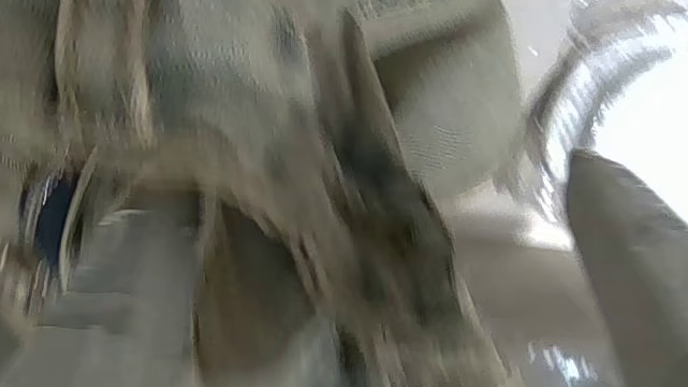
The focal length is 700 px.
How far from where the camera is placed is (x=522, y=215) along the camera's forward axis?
1.305 ft

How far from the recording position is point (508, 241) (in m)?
0.399

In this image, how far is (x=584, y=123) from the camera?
0.334 meters

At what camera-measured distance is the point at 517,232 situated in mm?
402

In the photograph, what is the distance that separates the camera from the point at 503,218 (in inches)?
15.58

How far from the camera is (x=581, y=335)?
369 mm

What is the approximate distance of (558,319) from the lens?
0.373 meters

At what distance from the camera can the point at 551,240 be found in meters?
0.405

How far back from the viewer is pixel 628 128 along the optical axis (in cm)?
33.7
